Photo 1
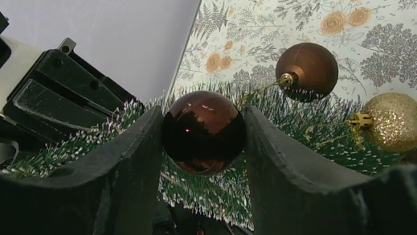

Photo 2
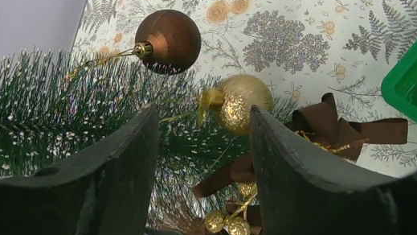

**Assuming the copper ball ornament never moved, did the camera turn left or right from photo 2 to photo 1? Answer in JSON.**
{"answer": "left"}

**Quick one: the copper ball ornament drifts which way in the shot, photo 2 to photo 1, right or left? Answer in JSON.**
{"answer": "right"}

